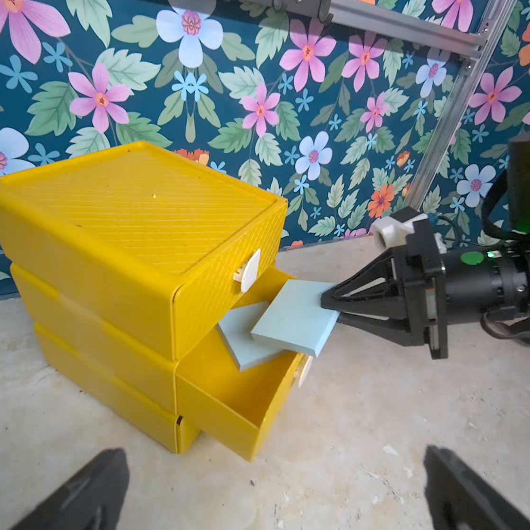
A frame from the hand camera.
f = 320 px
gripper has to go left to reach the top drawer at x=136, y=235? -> yes
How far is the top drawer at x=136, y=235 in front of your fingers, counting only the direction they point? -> roughly 18 cm
